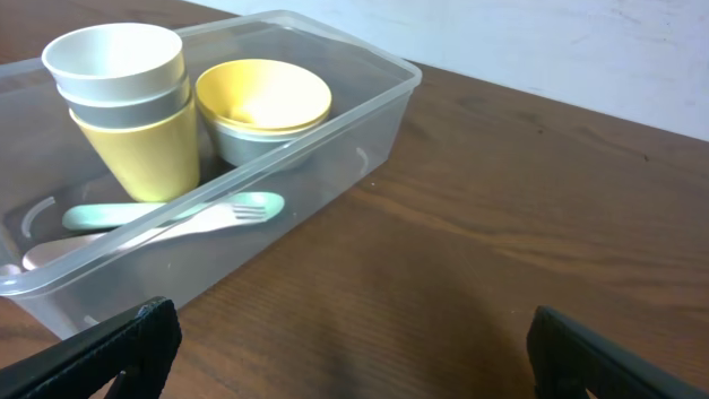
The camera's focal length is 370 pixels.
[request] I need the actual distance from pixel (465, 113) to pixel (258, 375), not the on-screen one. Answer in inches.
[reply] 15.6 inches
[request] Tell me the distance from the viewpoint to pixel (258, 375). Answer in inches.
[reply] 8.5 inches
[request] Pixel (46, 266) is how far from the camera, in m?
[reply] 0.135 metres
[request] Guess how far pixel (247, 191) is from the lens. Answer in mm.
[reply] 205 millimetres
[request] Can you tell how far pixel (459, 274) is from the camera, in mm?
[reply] 290 millimetres
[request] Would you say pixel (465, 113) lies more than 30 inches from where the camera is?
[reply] no
